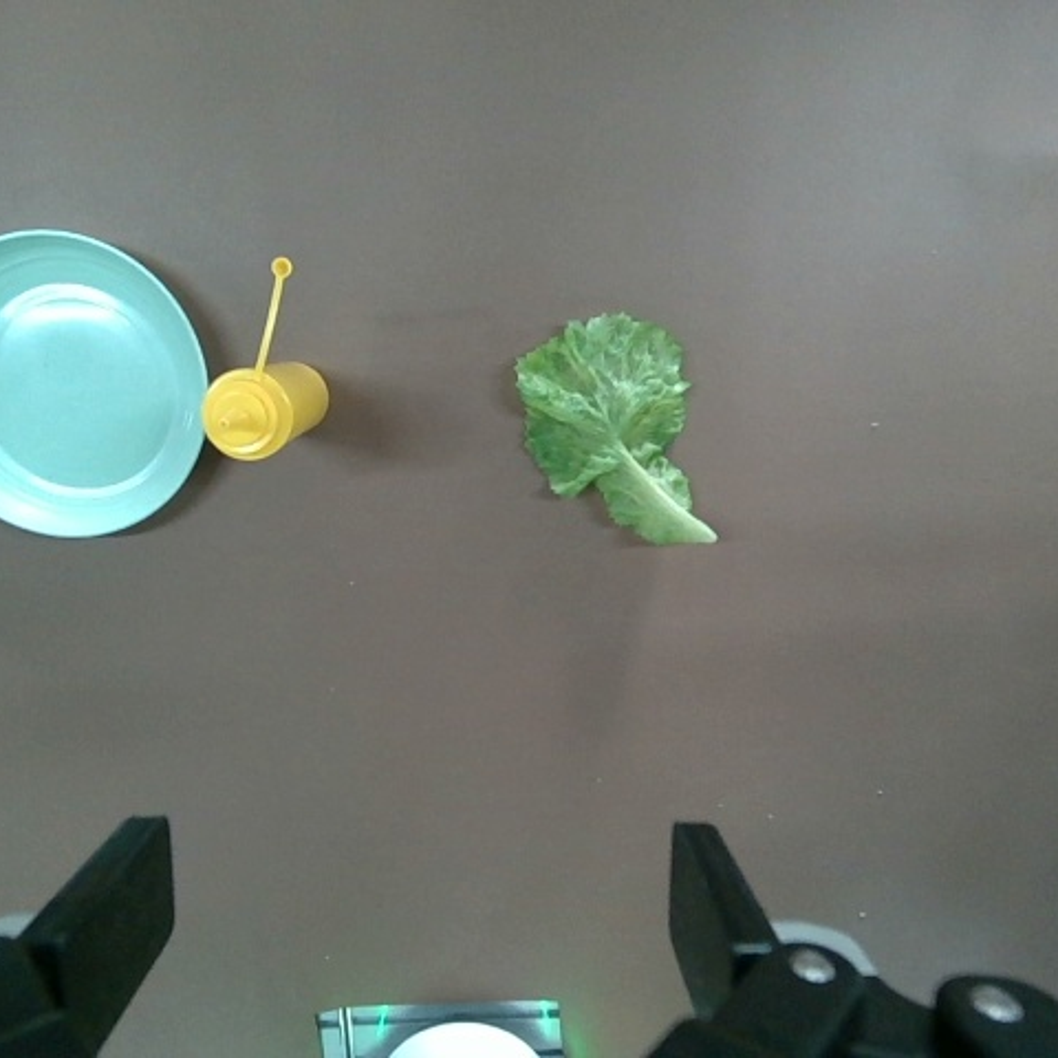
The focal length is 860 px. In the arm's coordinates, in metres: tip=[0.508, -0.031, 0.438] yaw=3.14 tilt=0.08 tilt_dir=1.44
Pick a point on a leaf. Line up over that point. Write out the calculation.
Leaf: at (605, 386)
Spot straight below the gripper: (470, 497)
Error right in the image ~ 0.091 m
Error up in the image ~ 0.076 m
Image right, in the arm's axes = (cos(yaw), sin(yaw)) = (cos(3.14), sin(3.14)) = (-1.000, 0.002)
Image up, in the arm's axes = (-sin(yaw), cos(yaw)) = (-0.002, -1.000)
Move = error right * image right + error up * image up = 0.091 * (-1.000, 0.002) + 0.076 * (-0.002, -1.000) = (-0.091, -0.076) m
Goal = tip + move = (0.508, -0.031) + (-0.091, -0.076) = (0.417, -0.107) m
Length of the move = sqrt((-0.091)**2 + (-0.076)**2) = 0.119 m
Already lined up (within 0.02 m)? 0.119 >= 0.02, so no
